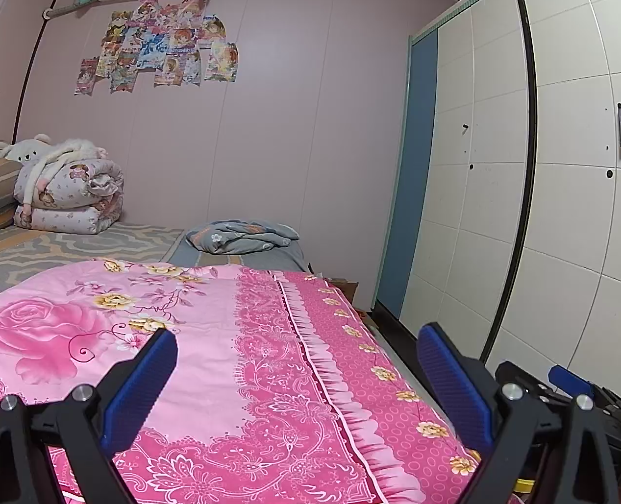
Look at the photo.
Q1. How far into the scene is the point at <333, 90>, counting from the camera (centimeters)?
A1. Depth: 176.3 centimeters.

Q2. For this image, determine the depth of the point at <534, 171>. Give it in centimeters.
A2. It's about 84.7 centimeters away.

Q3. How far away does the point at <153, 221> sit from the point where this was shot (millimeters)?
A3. The point at <153, 221> sits about 1765 millimeters away.

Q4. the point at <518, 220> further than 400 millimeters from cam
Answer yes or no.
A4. yes

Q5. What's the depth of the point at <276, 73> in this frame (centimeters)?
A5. The camera is 167.5 centimeters from the point at <276, 73>.

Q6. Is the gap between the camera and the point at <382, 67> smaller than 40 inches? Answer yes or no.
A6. no

